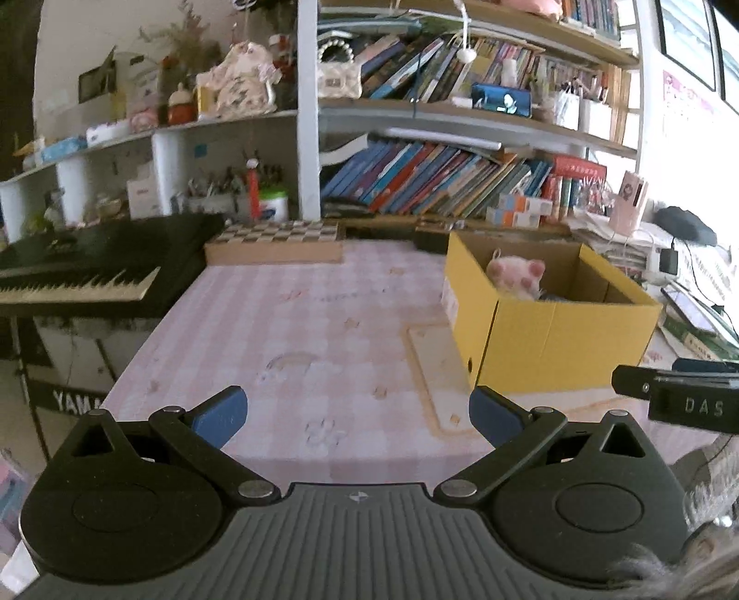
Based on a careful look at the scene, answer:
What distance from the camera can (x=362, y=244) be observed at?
2.494 feet

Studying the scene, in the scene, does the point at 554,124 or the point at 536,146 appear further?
the point at 536,146

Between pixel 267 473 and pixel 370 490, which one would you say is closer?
pixel 370 490

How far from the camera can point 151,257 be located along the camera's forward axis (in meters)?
0.621

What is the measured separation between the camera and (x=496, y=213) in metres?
0.815

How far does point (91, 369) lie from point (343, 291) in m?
1.099

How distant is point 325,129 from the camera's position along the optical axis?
35.96 inches

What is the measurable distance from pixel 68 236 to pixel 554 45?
1.477m

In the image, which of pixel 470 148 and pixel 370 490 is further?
pixel 470 148

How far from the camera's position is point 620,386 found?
6.05 inches

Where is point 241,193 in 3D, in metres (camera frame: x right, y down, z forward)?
(-0.324, -0.318, 0.897)

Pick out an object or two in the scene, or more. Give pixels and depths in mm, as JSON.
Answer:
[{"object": "black keyboard", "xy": [78, 277], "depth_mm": 584}, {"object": "pale flat board", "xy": [439, 374], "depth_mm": 382}]

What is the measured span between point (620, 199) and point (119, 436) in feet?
3.225

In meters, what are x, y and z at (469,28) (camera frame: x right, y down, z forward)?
(0.269, -0.669, 0.595)

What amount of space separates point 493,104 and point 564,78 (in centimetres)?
23.5

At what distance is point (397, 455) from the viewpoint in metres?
0.285

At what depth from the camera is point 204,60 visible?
0.670m

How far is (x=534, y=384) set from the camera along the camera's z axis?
1.115ft
